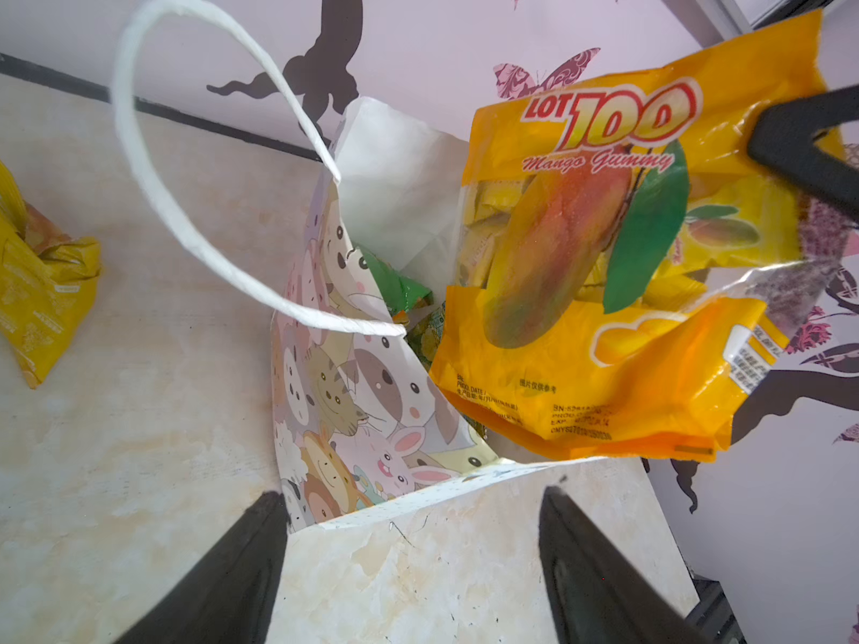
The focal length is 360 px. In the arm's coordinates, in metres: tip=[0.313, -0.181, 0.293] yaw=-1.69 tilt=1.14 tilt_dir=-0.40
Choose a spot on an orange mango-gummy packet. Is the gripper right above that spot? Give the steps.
Orange mango-gummy packet: at (597, 268)
Where the gripper would land: (230, 552)
Error right in the image ≈ 0.077 m
Error up in the image ≈ 0.087 m
Image right, in the arm's axes = (cos(yaw), sin(yaw)) = (cos(-1.69), sin(-1.69)) = (-0.119, -0.993)
Image up, in the arm's axes = (-sin(yaw), cos(yaw)) = (0.993, -0.119)
Move = error right × image right + error up × image up = 0.077 × (-0.119, -0.993) + 0.087 × (0.993, -0.119) = (0.077, -0.087) m
Goal = tip + move = (0.313, -0.181) + (0.077, -0.087) = (0.390, -0.268) m
Distance to move = √(0.077² + (-0.087)²) = 0.116 m
Lined up (within 0.02 m)? 0.116 ≥ 0.02, so no
